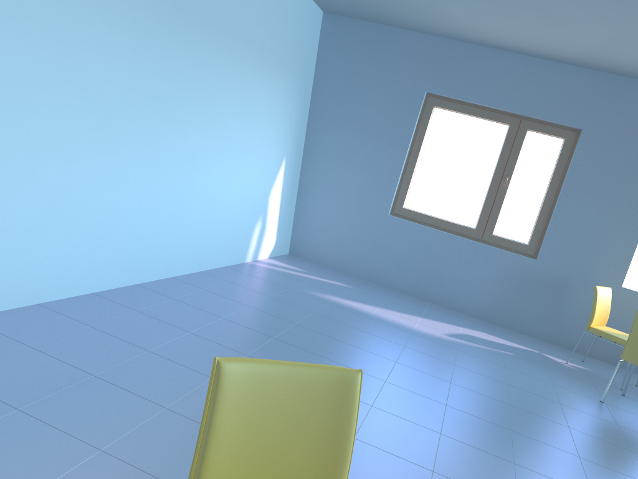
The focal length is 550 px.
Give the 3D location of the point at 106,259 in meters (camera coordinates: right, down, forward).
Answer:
(-1.24, 0.11, 3.23)

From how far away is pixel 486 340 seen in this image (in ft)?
15.4

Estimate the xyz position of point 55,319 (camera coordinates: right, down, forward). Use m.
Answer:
(-1.30, 0.39, 2.72)

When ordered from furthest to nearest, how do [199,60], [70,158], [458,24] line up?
[458,24], [199,60], [70,158]

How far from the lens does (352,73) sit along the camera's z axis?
18.4ft

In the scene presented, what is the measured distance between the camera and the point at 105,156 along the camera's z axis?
296 cm

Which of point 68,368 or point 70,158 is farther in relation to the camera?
point 70,158

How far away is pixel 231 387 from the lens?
3.56 ft

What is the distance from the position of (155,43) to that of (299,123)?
2.55 m

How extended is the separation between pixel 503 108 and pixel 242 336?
347cm

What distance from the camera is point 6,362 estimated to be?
2.21 metres

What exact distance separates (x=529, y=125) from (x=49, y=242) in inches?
168

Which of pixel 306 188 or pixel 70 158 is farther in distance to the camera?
pixel 306 188

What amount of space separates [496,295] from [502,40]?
2.35 metres

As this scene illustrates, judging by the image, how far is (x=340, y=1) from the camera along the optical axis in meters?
5.09

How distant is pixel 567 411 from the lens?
3.49 meters

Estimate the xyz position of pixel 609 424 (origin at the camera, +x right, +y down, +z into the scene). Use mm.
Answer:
(1831, 1164, 3481)

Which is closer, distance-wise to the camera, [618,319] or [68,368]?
[68,368]

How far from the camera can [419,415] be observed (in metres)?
2.81

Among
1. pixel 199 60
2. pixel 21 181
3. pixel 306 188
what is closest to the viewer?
pixel 21 181

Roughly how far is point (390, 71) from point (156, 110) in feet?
9.69

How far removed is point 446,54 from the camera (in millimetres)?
5324

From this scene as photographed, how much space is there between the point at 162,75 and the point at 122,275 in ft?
4.05
